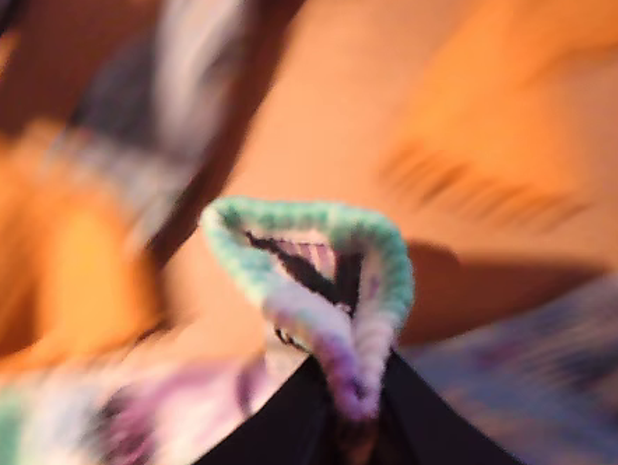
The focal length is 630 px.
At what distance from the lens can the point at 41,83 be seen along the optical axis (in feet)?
0.928

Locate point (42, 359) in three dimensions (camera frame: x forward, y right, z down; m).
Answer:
(0.240, -0.098, 0.046)

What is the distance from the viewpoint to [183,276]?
0.272m

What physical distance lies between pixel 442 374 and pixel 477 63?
15.1cm

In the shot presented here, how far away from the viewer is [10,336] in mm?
239

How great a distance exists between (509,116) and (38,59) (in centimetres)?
21.6

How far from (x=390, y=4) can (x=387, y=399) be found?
0.248 metres

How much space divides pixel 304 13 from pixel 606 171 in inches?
6.41

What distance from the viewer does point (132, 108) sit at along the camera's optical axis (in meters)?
0.274

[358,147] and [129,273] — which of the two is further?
[358,147]

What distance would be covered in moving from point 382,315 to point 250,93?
0.193 m

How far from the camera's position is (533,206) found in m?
0.290

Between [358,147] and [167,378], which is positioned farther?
[358,147]

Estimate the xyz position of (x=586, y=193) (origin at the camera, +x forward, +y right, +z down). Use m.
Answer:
(0.293, 0.131, -0.018)

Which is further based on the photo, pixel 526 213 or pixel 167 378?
pixel 526 213

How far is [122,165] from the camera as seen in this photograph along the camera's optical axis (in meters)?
0.265

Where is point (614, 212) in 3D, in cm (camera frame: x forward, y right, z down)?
(29.3, 14.4, -1.0)

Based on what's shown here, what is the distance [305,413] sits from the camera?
0.315 ft

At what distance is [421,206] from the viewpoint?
28.6 cm

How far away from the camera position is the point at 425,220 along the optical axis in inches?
11.21

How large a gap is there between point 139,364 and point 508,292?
161 mm
